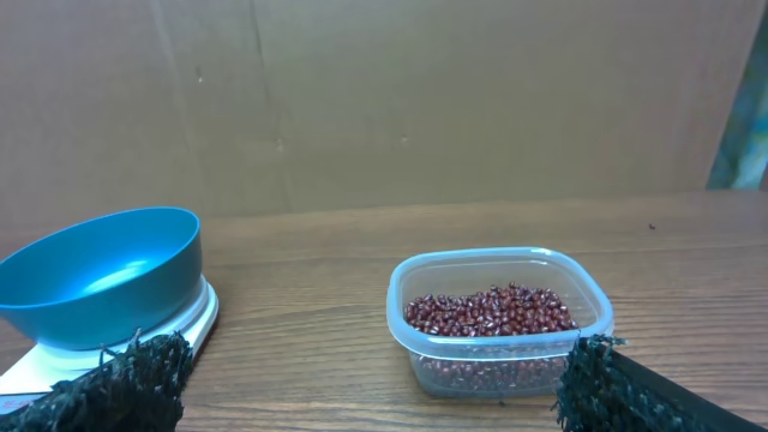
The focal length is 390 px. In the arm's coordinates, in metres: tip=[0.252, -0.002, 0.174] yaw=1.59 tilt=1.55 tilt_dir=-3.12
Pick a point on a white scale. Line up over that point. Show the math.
White scale: at (49, 365)
Going straight down, the gripper lands: below the image
Offset right in the image ≈ -0.290 m
Offset up in the image ≈ 0.164 m
Image right, in the arm's axes = (cos(yaw), sin(yaw)) = (cos(1.59), sin(1.59)) = (-0.019, 1.000)
Image up, in the arm's axes = (-sin(yaw), cos(yaw)) = (-1.000, -0.019)
Move = offset right × image right + offset up × image up = -0.290 × (-0.019, 1.000) + 0.164 × (-1.000, -0.019) = (-0.158, -0.293) m
New position = tip + move = (0.252, -0.002) + (-0.158, -0.293) = (0.094, -0.295) m
Distance to move = √((-0.158)² + (-0.293)²) = 0.333 m
Already lined up (within 0.02 m)? 0.333 ≥ 0.02, so no
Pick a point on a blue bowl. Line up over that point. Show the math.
Blue bowl: at (81, 282)
Going straight down, the gripper lands: below the image
Offset right in the image ≈ -0.317 m
Offset up in the image ≈ 0.251 m
Image right, in the arm's axes = (cos(yaw), sin(yaw)) = (cos(1.59), sin(1.59)) = (-0.019, 1.000)
Image up, in the arm's axes = (-sin(yaw), cos(yaw)) = (-1.000, -0.019)
Move = offset right × image right + offset up × image up = -0.317 × (-0.019, 1.000) + 0.251 × (-1.000, -0.019) = (-0.245, -0.322) m
New position = tip + move = (0.252, -0.002) + (-0.245, -0.322) = (0.007, -0.324) m
Distance to move = √((-0.245)² + (-0.322)²) = 0.405 m
Already lined up (within 0.02 m)? 0.405 ≥ 0.02, so no
